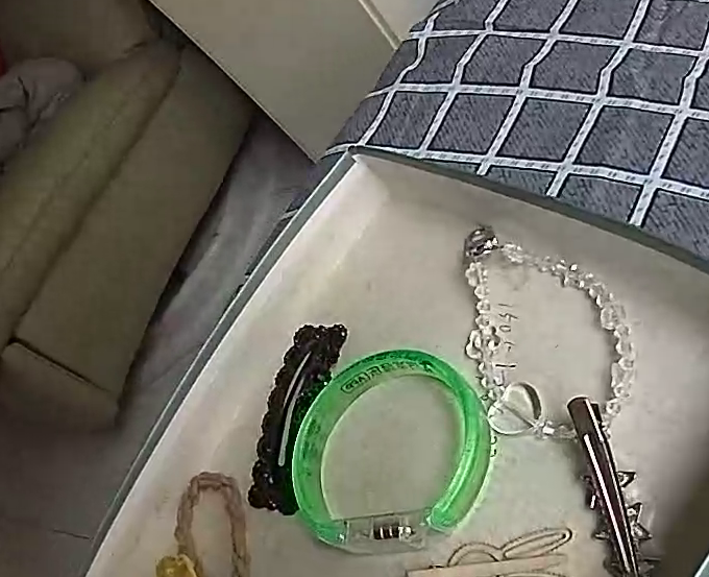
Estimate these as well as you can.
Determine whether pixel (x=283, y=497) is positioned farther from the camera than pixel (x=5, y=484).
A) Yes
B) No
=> B)
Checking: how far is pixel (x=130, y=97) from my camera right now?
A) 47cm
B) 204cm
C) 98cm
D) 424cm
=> C)
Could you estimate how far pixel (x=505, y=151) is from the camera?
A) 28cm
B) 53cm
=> A)
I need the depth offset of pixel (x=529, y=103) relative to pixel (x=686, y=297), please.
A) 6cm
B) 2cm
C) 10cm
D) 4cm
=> C)
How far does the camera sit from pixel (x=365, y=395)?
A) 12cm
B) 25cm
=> B)
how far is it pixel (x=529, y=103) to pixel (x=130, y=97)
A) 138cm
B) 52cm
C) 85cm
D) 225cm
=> C)
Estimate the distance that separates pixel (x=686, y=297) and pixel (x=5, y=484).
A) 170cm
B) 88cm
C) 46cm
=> A)
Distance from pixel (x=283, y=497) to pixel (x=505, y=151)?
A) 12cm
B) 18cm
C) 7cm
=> B)
